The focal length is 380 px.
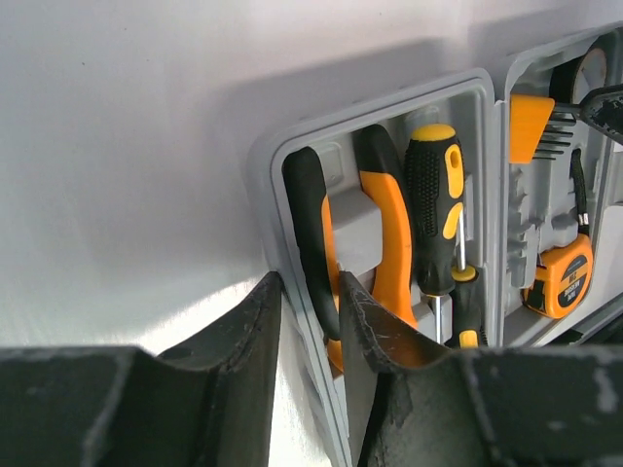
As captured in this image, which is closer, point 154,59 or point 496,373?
point 496,373

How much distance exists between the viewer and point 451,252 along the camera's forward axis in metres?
0.182

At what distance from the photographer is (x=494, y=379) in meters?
0.032

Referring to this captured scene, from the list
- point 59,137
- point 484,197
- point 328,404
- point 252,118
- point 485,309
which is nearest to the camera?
point 59,137

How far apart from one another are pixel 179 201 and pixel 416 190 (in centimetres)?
9.7

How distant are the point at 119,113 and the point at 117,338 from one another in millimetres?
77

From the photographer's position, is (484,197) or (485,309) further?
(485,309)

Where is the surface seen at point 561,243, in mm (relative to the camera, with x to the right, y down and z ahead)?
(172, 7, 262)

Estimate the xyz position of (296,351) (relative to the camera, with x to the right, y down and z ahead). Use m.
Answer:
(-0.008, 0.056, 0.180)

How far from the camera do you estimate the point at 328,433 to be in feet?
0.599

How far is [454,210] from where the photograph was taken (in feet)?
0.542

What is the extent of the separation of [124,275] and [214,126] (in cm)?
6.0

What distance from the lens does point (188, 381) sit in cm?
4.4

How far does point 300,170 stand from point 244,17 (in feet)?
0.180

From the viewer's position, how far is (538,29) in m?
0.214

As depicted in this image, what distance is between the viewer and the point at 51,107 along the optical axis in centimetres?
10.6

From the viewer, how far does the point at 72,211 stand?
0.379 feet
